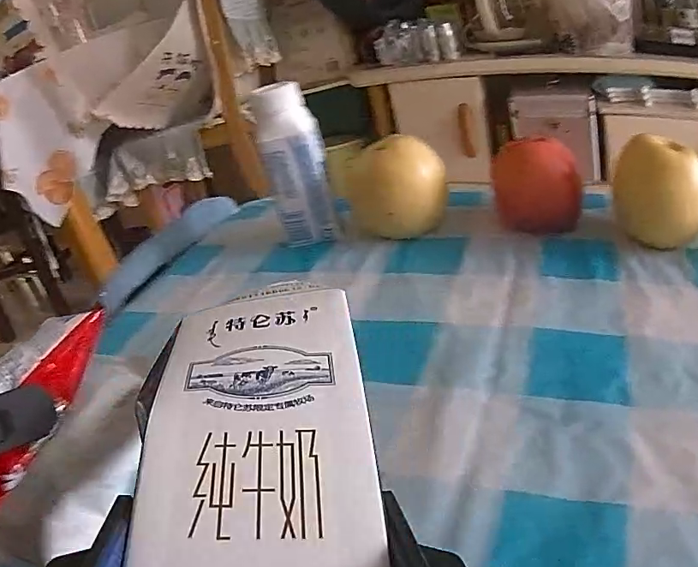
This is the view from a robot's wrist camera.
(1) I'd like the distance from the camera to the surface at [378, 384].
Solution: 27.3 centimeters
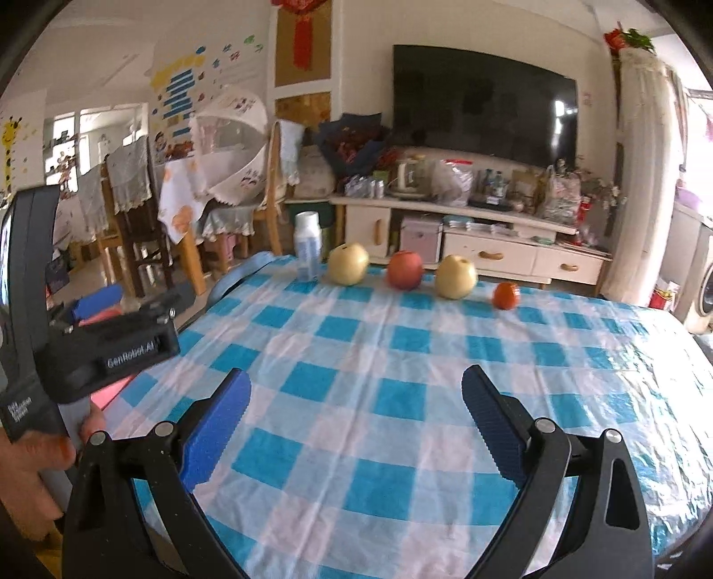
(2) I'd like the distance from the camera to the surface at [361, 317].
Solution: 43.6 centimeters
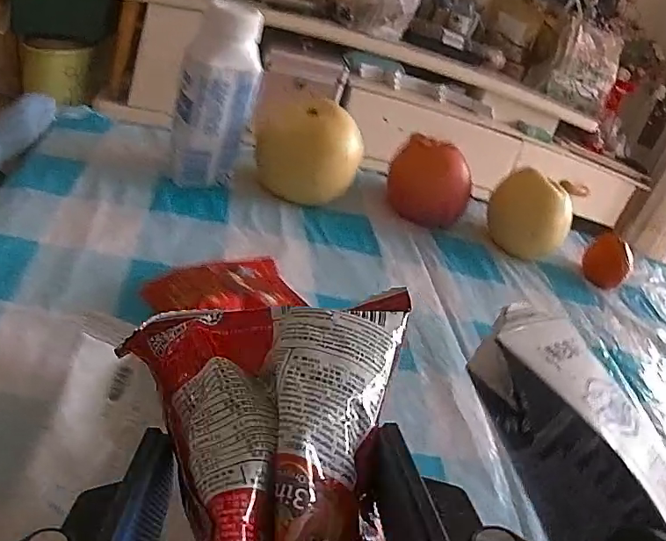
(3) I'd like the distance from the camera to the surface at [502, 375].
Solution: 15.2 centimeters
